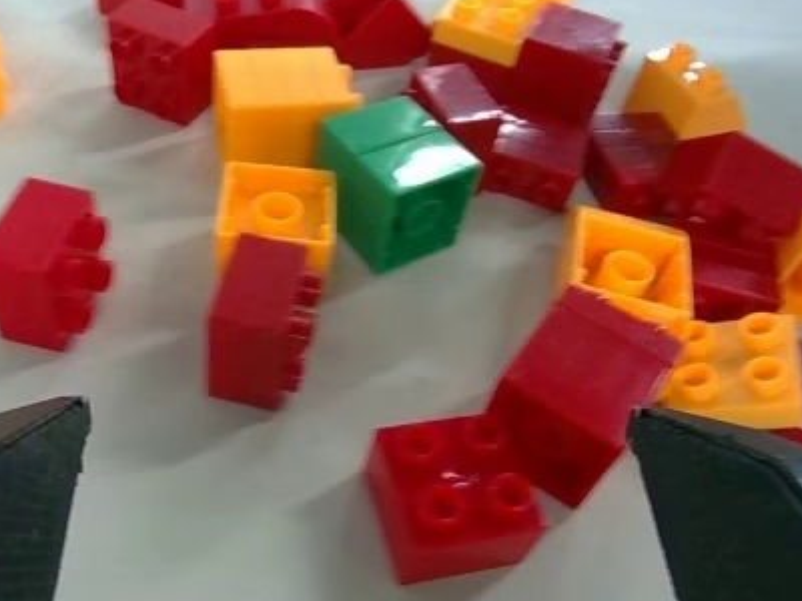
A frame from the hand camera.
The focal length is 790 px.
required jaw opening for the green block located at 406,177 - 4.2 centimetres.
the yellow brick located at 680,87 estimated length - 3.8 centimetres.
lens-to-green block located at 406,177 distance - 21.6 centimetres.
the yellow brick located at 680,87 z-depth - 25.5 centimetres.
